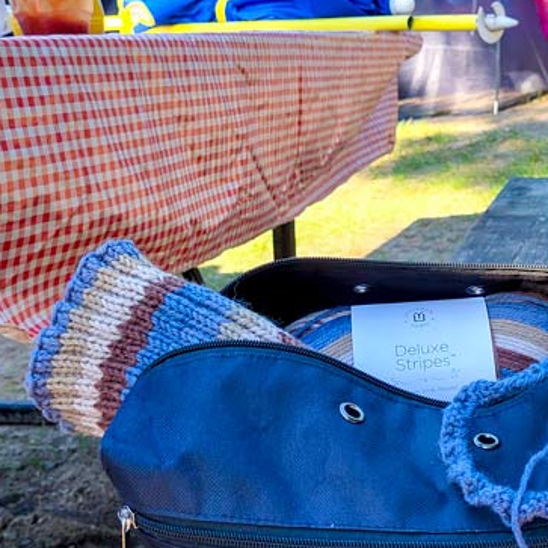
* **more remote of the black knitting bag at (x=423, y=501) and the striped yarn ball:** The striped yarn ball.
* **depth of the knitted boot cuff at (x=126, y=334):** 761 millimetres.
